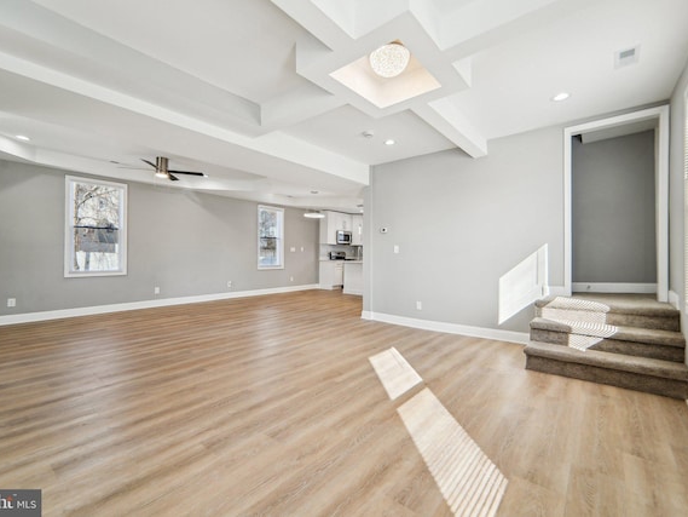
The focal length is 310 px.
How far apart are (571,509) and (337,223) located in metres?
9.53

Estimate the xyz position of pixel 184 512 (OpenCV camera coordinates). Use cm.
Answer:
(-71, 113, 137)

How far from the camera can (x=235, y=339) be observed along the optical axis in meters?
4.23

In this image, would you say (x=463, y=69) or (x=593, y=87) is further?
(x=593, y=87)

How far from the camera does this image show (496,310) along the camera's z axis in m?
4.18

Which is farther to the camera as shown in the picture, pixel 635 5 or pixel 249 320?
pixel 249 320

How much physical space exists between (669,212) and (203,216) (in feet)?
26.5

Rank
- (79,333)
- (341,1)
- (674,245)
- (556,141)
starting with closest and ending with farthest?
(341,1) → (674,245) → (556,141) → (79,333)

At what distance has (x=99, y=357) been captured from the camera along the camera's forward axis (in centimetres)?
345

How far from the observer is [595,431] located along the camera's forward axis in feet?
6.64

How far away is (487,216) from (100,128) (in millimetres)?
4753

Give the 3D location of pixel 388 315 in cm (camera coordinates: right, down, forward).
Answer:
(77, 99, 532)

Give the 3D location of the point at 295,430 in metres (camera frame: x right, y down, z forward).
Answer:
(-0.32, 1.15, 2.04)

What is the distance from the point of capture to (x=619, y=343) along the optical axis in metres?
2.91

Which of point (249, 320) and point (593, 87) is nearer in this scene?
point (593, 87)

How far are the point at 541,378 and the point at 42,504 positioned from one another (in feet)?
11.8

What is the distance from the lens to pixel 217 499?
4.75ft

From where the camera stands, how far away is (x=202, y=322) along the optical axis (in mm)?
5280

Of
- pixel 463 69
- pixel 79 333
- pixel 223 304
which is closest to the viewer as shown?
pixel 463 69

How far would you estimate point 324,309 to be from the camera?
659 cm

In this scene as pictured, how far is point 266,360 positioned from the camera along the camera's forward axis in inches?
135

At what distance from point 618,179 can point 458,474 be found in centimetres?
452

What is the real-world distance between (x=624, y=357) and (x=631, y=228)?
218cm
